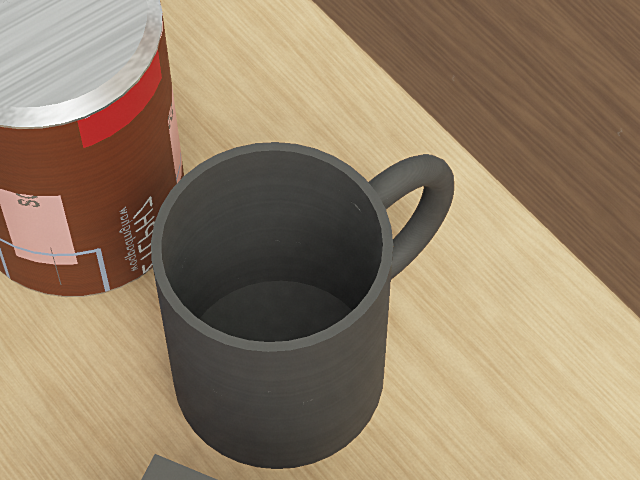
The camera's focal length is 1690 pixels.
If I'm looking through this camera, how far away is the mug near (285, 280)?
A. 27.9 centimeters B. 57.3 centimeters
B. 57.3 centimeters
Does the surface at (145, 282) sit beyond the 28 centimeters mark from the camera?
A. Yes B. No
A. Yes
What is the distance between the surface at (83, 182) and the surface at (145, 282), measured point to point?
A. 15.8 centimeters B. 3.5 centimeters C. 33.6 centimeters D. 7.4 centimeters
D. 7.4 centimeters
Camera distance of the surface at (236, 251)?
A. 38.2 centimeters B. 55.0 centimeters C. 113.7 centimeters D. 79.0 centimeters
B. 55.0 centimeters
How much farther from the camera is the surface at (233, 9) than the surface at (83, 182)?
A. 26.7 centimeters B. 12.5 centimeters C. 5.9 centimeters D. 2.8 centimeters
B. 12.5 centimeters
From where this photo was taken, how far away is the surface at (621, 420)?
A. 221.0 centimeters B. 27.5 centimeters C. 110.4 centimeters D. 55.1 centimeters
D. 55.1 centimeters
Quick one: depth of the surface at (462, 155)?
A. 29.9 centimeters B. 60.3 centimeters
B. 60.3 centimeters
